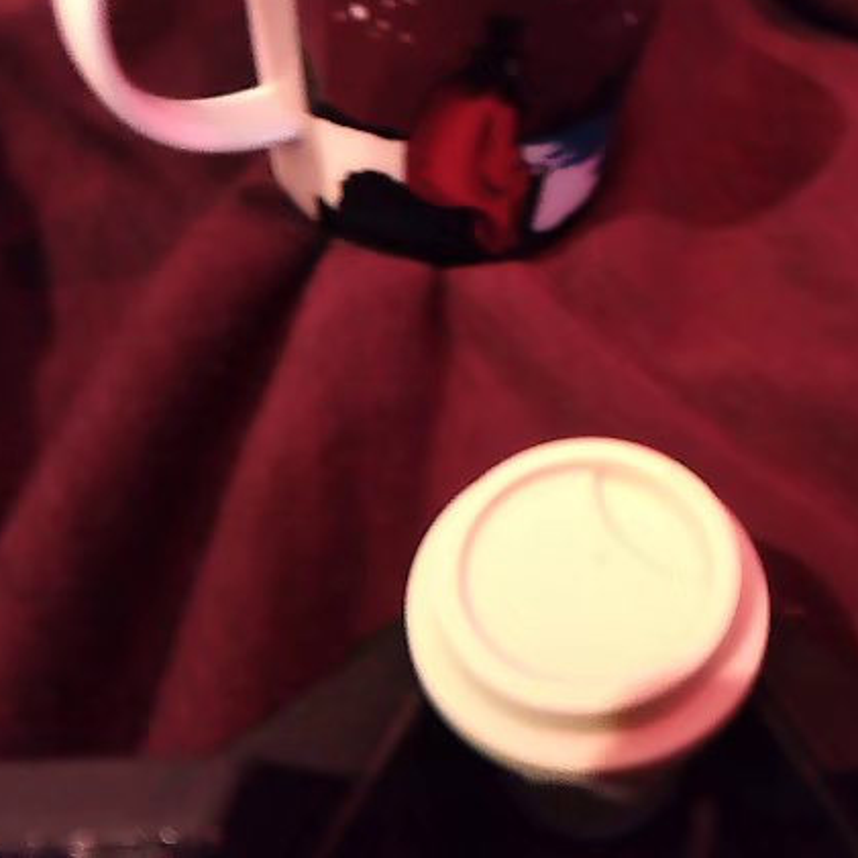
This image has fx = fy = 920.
Q1. width of the coffee cup at (x=587, y=602) in centimetres? No need to be exact.
A1. 3

